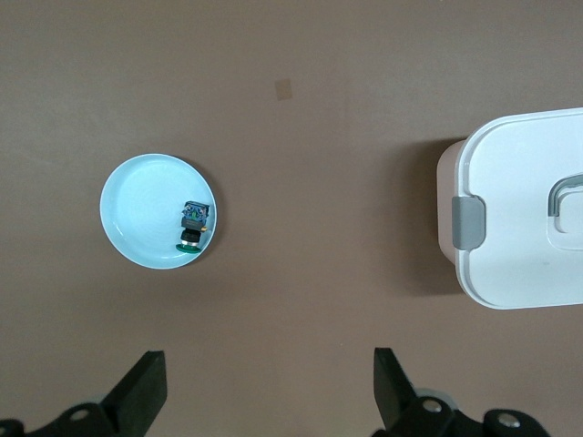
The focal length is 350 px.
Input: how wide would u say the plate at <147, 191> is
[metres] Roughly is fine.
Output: 0.18 m.
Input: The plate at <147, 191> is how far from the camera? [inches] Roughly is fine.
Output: 22 in.
